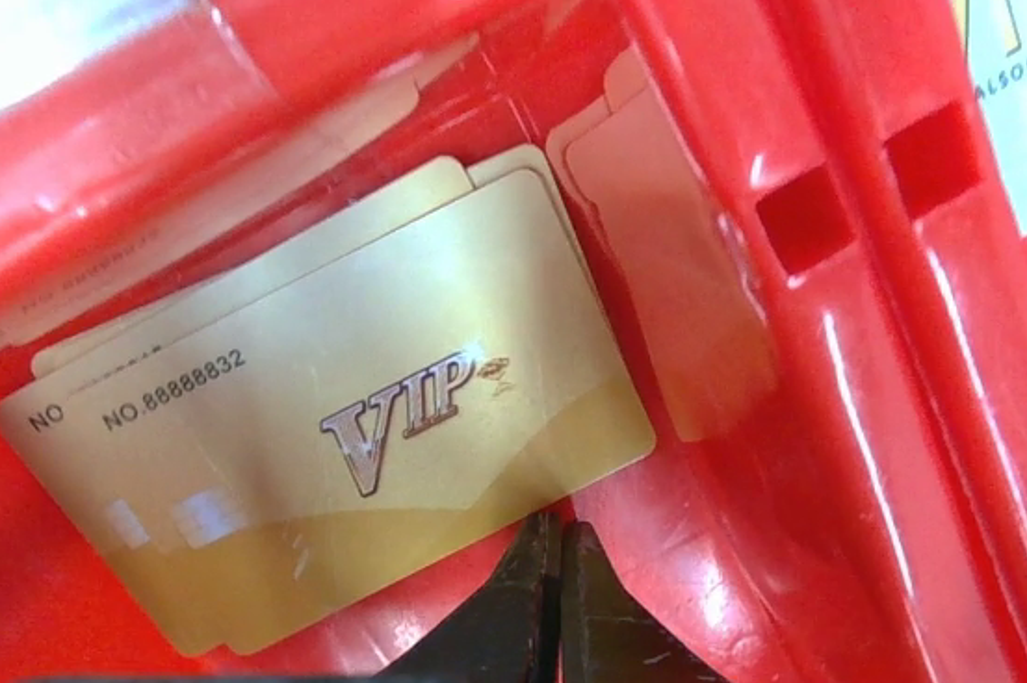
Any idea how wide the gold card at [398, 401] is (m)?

0.053

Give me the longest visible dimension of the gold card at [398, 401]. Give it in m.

0.092

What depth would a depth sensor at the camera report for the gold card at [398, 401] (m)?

0.133

